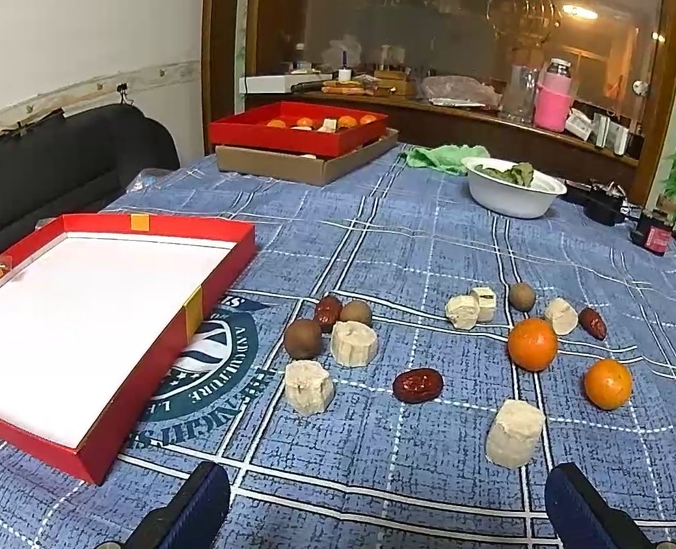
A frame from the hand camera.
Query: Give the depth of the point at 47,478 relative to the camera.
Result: 15.3 cm.
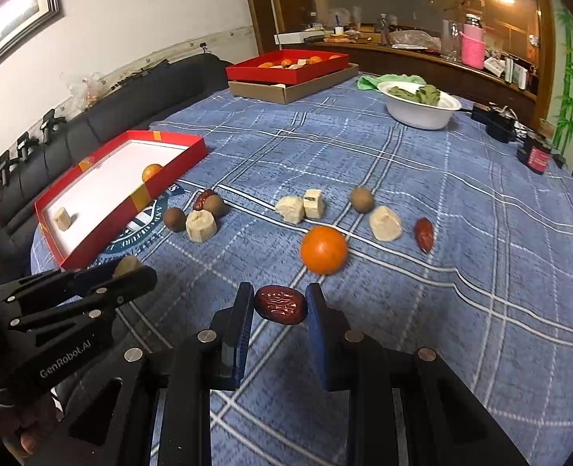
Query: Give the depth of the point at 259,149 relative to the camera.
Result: 32.6 cm.
